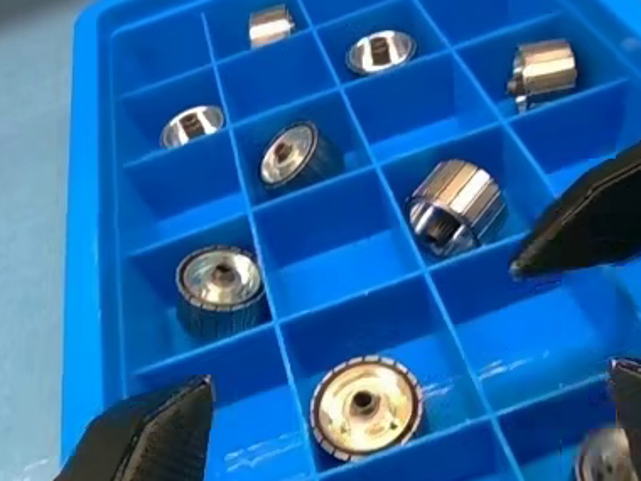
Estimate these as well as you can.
So how far is the surface at x=208, y=216 from the surface at x=392, y=461, in cm?
15.3 cm

Judging from the image, how far is the surface at x=49, y=389 from the surface at x=403, y=125, in cm?
18.8 cm

Of the surface at x=630, y=237 and the surface at x=403, y=125, is the latter farther from the camera?
Yep

How far away does the surface at x=49, y=389 sit from the point where this was shot, in cm?
26.7 cm

What's the distance to the surface at x=429, y=76 from the camera position, in cm?
28.9 cm

Determine the distance from the surface at x=429, y=76 to the surface at x=611, y=118. [cm]
7.7 cm

